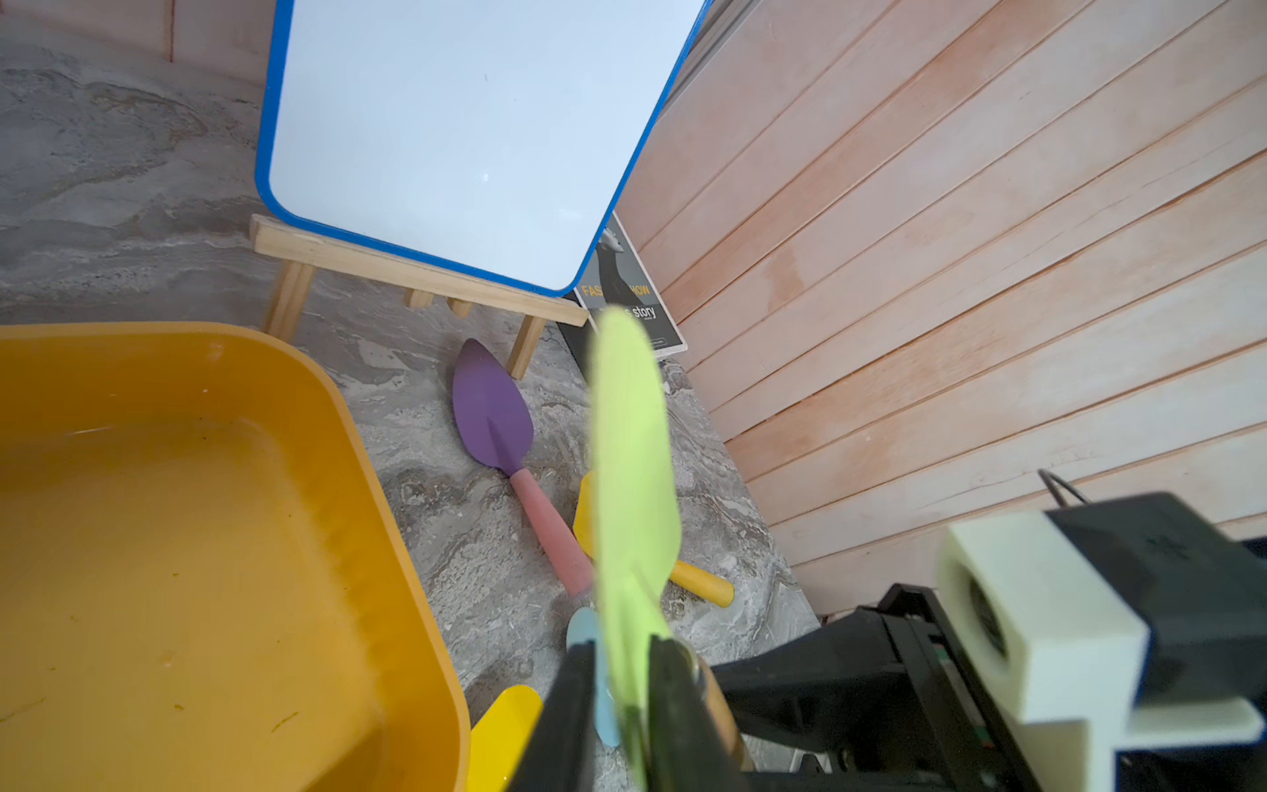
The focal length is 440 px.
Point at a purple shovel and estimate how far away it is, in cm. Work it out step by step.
Location: (490, 410)
Opposite edges: (463, 346), (551, 564)
Apparent size = sqrt((551 - 463)^2 + (564 - 346)^2) = 235 px
Real size: about 17.7 cm
Distance = focal length * real size / apparent size = 440 * 17.7 / 235 = 33.1 cm
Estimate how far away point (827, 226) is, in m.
0.567
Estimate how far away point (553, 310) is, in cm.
35.1
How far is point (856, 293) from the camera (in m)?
0.564
